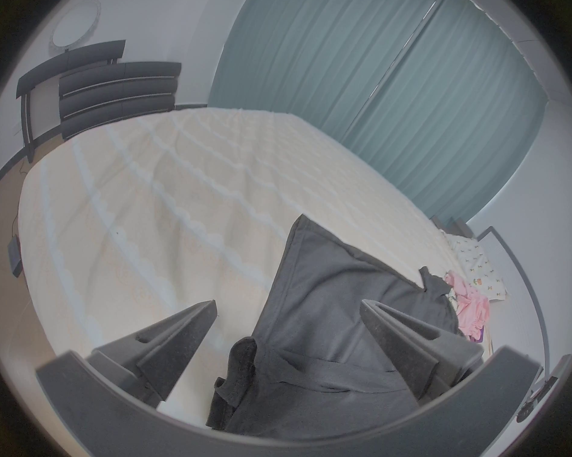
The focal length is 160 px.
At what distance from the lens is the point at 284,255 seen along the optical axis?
0.665 ft

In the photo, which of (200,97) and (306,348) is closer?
(306,348)

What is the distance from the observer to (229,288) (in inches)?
5.79

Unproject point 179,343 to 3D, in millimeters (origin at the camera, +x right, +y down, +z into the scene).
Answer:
(-49, 53, 54)

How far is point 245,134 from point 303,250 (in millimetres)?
385

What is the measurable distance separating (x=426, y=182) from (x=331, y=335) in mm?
1725

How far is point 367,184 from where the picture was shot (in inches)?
25.00

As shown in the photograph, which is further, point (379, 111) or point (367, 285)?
point (379, 111)

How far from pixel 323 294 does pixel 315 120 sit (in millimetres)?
1567

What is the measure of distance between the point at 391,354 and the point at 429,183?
1784 mm

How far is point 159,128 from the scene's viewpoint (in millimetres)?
249

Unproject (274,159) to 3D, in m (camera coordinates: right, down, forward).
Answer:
(-0.030, -0.173, 0.373)

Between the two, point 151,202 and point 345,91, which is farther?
point 345,91

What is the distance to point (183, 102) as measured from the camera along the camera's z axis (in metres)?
1.298

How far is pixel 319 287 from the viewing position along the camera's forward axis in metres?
0.187

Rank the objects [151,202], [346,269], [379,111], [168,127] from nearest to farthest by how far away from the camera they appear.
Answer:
[151,202] → [346,269] → [168,127] → [379,111]

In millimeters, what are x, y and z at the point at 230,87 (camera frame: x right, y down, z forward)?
(-639, -1605, 1353)

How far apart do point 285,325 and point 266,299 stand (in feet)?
0.110

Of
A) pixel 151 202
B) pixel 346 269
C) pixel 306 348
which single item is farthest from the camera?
pixel 346 269

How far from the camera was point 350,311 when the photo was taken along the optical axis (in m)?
0.179

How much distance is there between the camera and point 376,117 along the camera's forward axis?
1.055 meters

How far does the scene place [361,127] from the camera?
1151 millimetres

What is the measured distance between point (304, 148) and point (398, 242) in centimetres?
46.1
